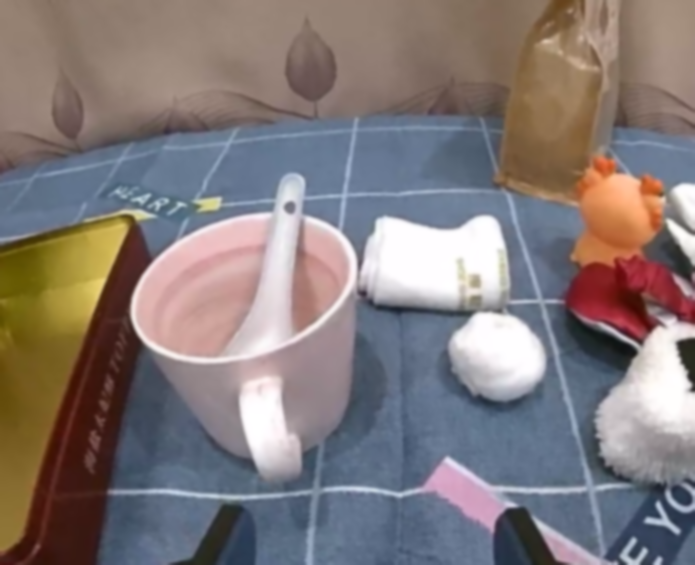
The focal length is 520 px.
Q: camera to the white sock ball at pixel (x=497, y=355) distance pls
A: approx. 228 mm
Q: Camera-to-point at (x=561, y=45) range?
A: approx. 315 mm
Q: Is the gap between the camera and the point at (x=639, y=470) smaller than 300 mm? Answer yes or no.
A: yes
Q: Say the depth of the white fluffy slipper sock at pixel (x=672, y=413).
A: approx. 178 mm
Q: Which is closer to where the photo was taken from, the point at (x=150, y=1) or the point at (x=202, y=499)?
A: the point at (x=202, y=499)
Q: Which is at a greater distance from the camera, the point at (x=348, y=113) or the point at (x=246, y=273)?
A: the point at (x=348, y=113)
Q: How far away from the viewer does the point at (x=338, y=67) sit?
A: approx. 508 mm
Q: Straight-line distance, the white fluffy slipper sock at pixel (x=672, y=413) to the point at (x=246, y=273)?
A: approx. 203 mm
